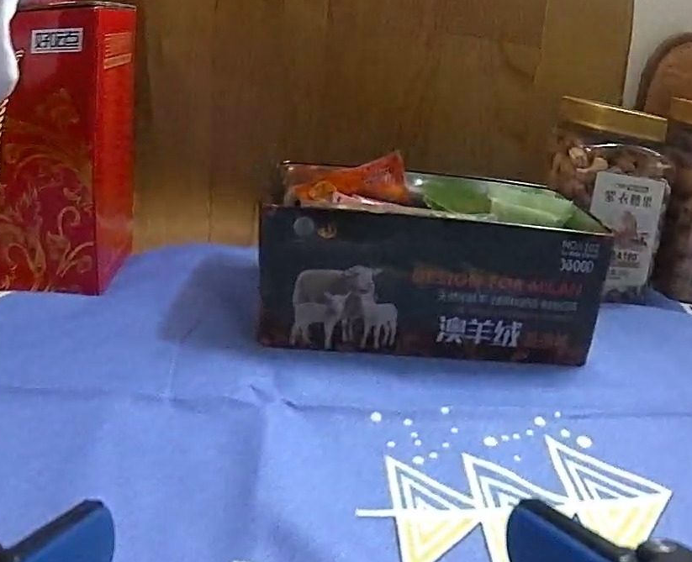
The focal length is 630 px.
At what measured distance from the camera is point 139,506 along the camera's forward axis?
0.744 feet

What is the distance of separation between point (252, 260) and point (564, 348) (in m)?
0.23

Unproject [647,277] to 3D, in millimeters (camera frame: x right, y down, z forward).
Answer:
(245, -8, 468)

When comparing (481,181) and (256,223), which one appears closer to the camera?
(481,181)

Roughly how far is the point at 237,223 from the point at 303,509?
32.5 cm

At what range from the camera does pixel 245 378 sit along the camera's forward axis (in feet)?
1.03

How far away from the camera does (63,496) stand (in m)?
0.23

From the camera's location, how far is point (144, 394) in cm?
29.3

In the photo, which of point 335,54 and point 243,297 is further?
point 335,54

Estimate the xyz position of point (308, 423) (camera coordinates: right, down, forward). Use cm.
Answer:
(-1.7, 6.6, 28.5)

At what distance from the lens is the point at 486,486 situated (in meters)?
0.26

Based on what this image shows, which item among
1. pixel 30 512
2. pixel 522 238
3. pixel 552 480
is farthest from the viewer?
pixel 522 238

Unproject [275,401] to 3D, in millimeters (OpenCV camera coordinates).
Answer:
(-34, 58, 299)

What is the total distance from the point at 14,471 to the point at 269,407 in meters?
0.12

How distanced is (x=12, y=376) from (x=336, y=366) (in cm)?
17.6

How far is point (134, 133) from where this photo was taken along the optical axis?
1.483 ft

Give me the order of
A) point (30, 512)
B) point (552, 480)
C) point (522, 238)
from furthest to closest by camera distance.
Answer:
point (522, 238) > point (552, 480) > point (30, 512)

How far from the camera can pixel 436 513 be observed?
0.792 ft

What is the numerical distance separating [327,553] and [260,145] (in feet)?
1.20

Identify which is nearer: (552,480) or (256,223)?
(552,480)

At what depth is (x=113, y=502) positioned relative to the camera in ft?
0.74

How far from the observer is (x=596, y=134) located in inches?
17.42

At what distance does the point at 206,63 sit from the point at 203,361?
264 millimetres
